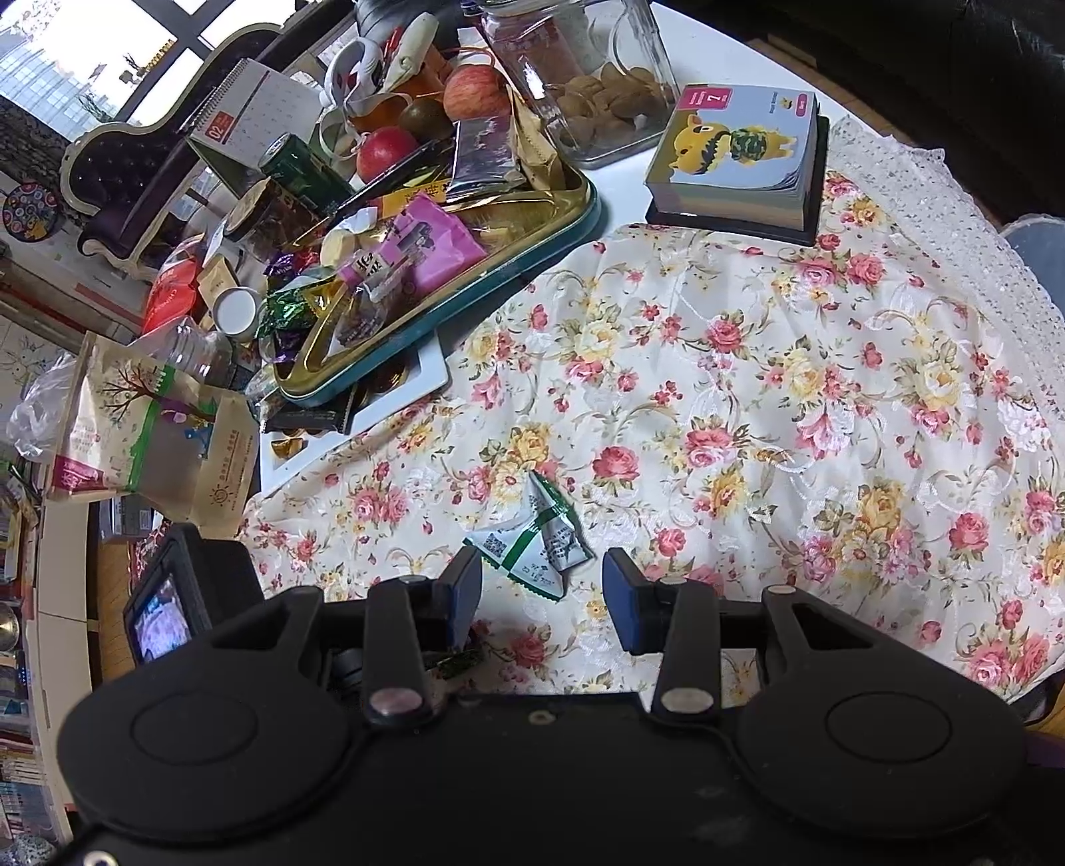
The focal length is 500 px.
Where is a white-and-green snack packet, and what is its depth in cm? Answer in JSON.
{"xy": [534, 545], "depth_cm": 26.0}
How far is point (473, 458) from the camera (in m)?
0.33
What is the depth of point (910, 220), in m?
0.24
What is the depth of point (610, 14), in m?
0.25
